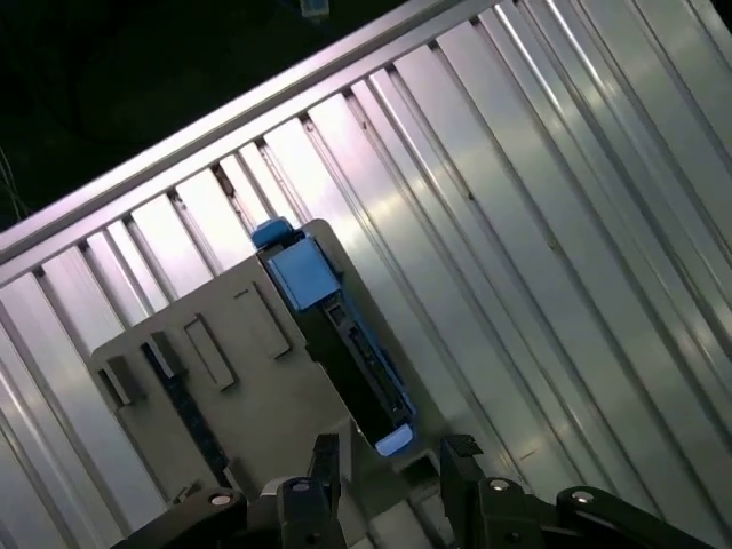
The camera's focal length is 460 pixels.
Say how far point <207, 198> is from point <327, 68>. Measure in m. Roughly is fine.
=> 0.14
Distance of point <611, 437> from the lens in m? Roughly is fine.
=> 0.36
Quick one: depth of point <502, 227> in m? Roughly is fine.
=> 0.36
How far away does point <327, 68> sit from the point where this was shot in m? Roughly is fine.
=> 0.36
